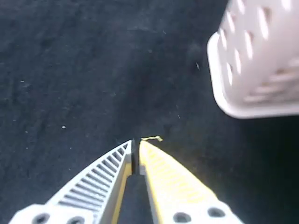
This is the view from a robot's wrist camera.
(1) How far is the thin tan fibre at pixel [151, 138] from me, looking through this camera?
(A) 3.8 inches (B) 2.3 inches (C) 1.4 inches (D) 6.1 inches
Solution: (D) 6.1 inches
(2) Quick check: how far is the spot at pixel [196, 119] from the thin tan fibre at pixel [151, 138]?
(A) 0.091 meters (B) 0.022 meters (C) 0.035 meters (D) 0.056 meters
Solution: (C) 0.035 meters
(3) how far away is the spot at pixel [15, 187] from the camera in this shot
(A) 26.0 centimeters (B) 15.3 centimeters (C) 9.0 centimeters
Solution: (B) 15.3 centimeters
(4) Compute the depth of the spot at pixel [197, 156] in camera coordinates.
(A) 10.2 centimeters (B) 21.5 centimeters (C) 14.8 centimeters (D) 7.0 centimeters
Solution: (C) 14.8 centimeters
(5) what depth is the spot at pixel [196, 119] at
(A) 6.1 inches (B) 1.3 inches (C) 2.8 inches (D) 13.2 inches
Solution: (A) 6.1 inches
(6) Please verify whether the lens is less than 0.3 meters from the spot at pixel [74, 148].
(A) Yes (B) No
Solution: (A) Yes
